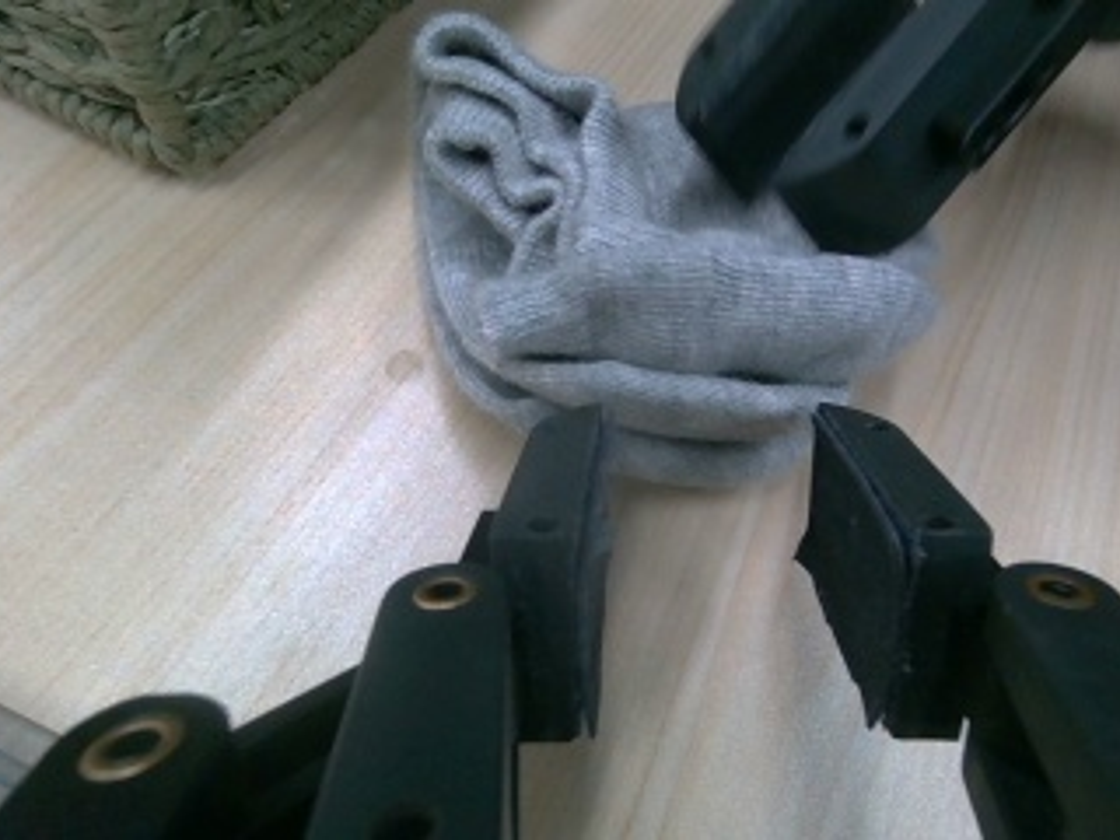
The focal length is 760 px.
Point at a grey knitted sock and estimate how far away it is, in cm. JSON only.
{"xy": [635, 292], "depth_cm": 10.0}
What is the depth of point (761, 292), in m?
0.102
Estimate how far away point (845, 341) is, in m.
0.106
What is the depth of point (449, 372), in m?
0.128
